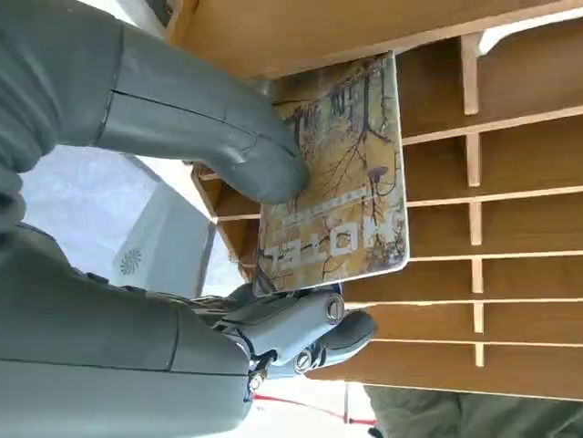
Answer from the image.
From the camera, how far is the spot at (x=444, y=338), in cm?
19.1 cm
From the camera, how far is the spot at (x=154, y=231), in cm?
133.3 cm
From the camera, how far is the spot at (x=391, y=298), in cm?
18.5 cm
